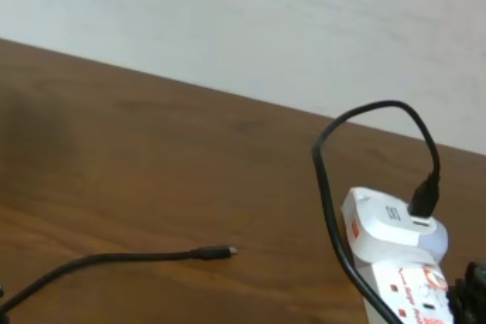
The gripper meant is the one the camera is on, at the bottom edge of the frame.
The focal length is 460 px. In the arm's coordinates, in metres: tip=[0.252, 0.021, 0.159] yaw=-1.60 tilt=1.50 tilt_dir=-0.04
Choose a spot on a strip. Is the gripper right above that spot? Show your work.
Strip: at (409, 299)
Going straight down, the gripper lands: below the image
Gap right in the image ≈ 0.163 m
Gap up in the image ≈ 0.159 m
Image right, in the arm's axes = (cos(yaw), sin(yaw)) = (cos(-1.60), sin(-1.60)) = (-0.029, -1.000)
Image up, in the arm's axes = (-sin(yaw), cos(yaw)) = (1.000, -0.029)
Move = gap right × image right + gap up × image up = 0.163 × (-0.029, -1.000) + 0.159 × (1.000, -0.029) = (0.154, -0.168) m
New position = tip + move = (0.252, 0.021) + (0.154, -0.168) = (0.406, -0.147) m
Distance to move = √(0.154² + (-0.168)²) = 0.228 m
Lined up (within 0.02 m)? 0.228 ≥ 0.02, so no
